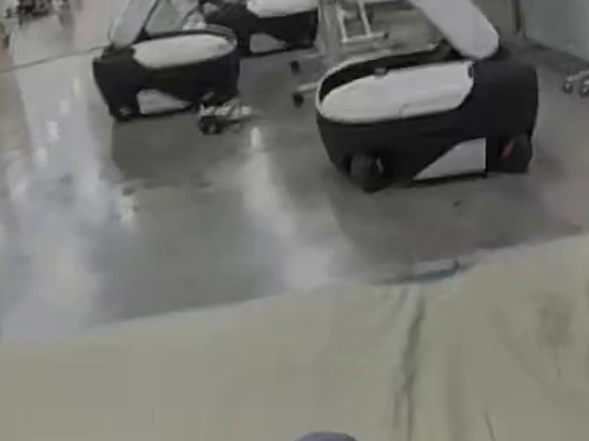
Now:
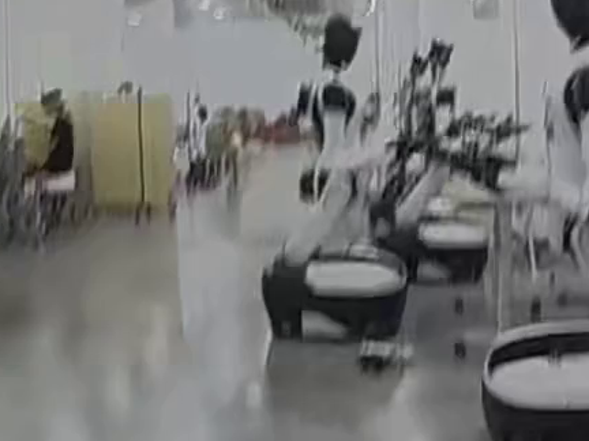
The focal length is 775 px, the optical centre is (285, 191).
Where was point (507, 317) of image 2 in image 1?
[336, 55]
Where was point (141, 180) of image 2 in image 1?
out of view
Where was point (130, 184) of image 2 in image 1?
out of view
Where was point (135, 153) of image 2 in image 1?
out of view
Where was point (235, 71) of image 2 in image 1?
out of view
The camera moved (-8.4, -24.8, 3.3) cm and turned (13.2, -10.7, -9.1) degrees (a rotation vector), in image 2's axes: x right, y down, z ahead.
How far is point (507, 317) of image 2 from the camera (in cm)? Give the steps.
Match in image 1: (336, 55)
Lens distortion: too large to triangulate
Estimated depth ≈ 395.4 cm
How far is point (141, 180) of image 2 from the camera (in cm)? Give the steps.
Match in image 1: out of view, so can't triangulate
Estimated depth ≈ 800.2 cm
